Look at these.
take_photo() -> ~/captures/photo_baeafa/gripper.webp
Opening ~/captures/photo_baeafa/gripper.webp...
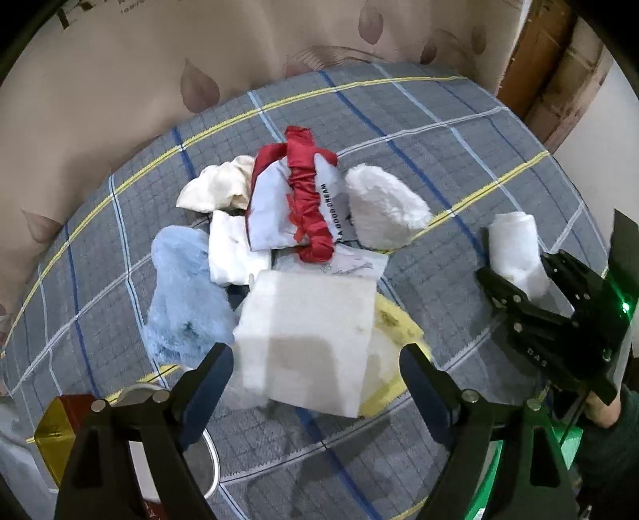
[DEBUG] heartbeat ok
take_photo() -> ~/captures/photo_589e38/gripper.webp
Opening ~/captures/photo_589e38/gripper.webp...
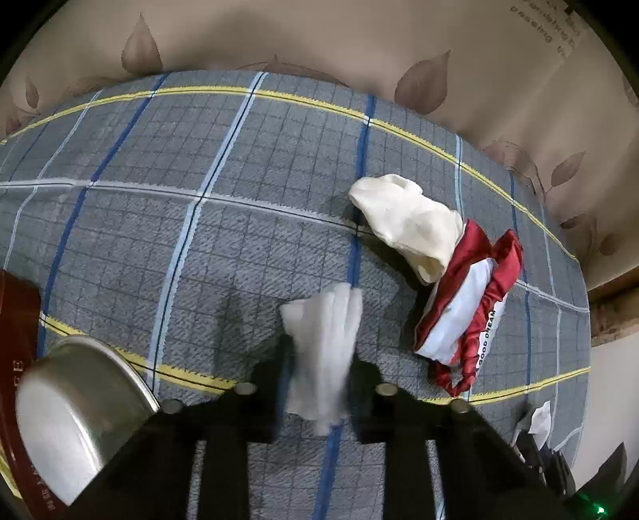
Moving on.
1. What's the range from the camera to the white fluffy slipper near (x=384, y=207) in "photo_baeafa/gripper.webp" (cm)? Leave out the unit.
14.0
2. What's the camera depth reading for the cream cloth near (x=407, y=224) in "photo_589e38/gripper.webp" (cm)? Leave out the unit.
12.4
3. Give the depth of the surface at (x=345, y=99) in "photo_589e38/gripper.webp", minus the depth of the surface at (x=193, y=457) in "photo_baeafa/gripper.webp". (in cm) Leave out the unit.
4.4
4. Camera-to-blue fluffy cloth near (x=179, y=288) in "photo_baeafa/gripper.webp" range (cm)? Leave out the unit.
12.7
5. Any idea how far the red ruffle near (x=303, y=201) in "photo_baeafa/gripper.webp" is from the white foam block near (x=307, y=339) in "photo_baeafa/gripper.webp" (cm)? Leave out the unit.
9.9
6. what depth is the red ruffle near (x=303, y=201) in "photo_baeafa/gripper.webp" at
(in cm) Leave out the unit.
17.1
